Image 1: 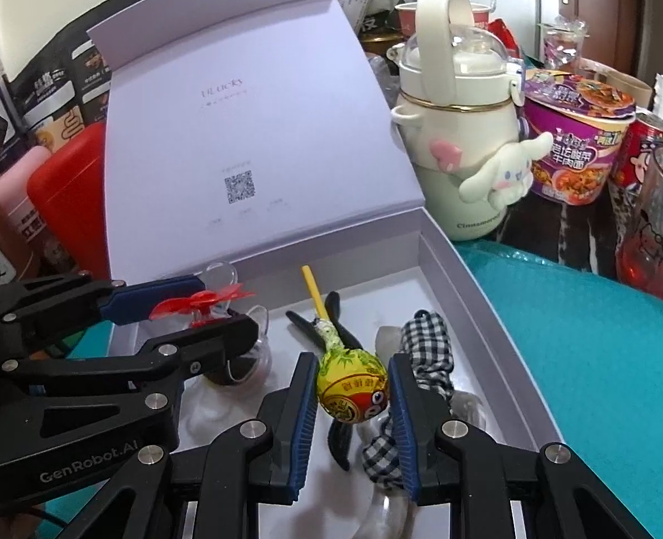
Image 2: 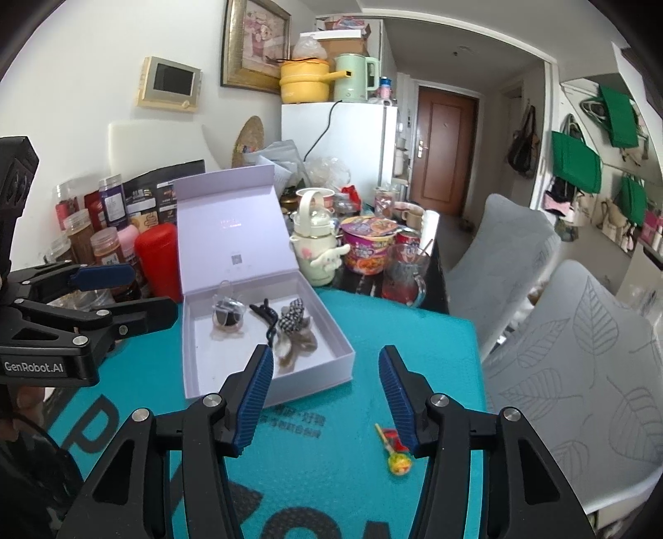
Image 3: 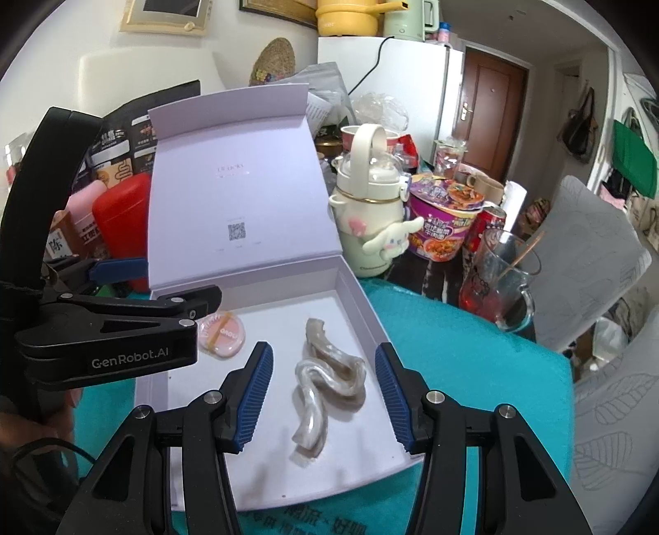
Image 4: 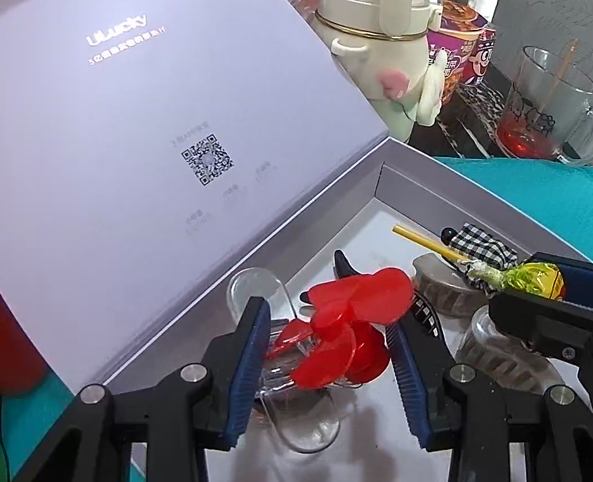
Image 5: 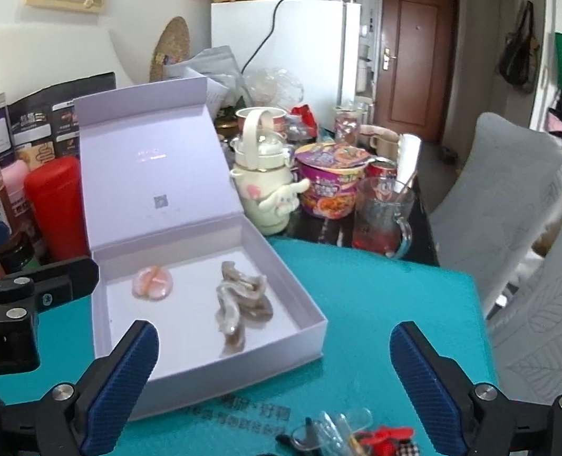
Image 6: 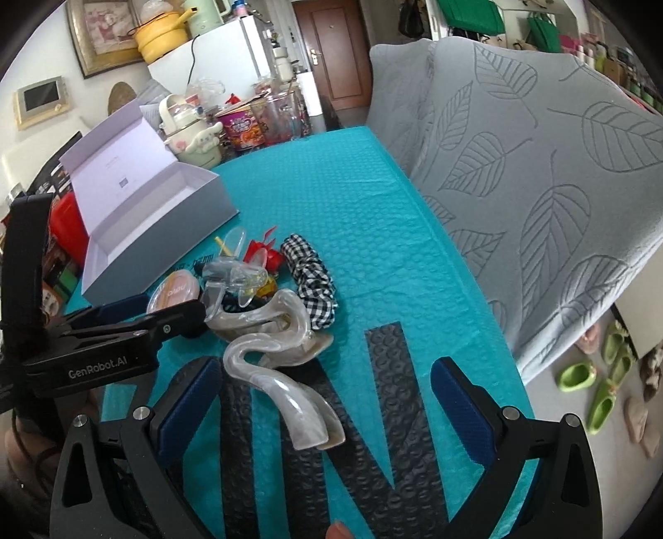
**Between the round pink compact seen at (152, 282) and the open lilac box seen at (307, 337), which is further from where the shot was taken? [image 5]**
round pink compact

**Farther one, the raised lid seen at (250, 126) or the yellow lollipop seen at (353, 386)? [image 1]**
raised lid

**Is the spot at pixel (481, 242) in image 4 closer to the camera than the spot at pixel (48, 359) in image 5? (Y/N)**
Y

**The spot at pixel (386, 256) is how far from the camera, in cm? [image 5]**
45.4

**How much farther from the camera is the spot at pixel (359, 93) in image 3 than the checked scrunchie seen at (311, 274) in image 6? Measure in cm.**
52.1

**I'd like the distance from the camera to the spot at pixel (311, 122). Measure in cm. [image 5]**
81.4

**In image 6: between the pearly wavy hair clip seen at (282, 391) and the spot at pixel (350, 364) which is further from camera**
spot at pixel (350, 364)

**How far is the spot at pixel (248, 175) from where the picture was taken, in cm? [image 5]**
46.1

